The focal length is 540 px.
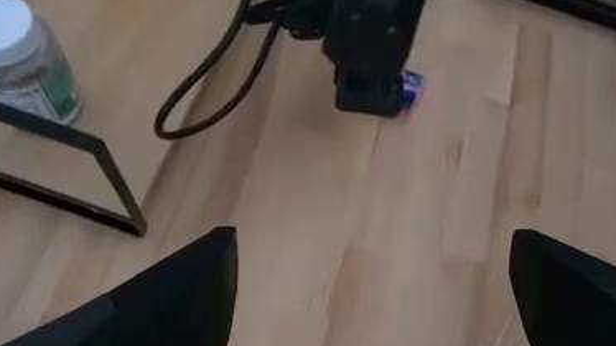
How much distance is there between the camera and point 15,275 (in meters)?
0.458

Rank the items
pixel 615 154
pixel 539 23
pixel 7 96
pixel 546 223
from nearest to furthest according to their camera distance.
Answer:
pixel 7 96 < pixel 546 223 < pixel 615 154 < pixel 539 23

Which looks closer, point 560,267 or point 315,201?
point 560,267

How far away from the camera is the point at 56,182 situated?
0.447 m

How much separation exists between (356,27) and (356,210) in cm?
22.9

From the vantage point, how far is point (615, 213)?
55.5 cm

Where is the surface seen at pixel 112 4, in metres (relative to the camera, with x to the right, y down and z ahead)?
(-0.189, -0.164, 0.524)

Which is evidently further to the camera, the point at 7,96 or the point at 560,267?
the point at 7,96

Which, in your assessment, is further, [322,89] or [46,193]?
[322,89]

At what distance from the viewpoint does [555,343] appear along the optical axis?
0.290ft

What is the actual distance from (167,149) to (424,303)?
0.272 meters

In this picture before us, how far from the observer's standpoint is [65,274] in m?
0.464

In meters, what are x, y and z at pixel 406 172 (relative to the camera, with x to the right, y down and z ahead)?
(0.101, -0.001, 0.543)

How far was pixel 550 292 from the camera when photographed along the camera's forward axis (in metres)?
0.089

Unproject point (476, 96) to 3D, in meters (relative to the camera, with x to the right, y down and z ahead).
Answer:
(0.191, -0.086, 0.591)

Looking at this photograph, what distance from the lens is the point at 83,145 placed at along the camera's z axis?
319 millimetres

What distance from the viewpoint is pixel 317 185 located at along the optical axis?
0.525 meters

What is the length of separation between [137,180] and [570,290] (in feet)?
1.371

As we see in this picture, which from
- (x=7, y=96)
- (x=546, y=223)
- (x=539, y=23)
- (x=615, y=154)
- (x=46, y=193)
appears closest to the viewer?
(x=7, y=96)

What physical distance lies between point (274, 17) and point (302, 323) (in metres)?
0.264

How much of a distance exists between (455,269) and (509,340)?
80mm

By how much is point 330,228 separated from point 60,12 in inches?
12.93

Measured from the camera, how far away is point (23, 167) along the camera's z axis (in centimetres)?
44.8
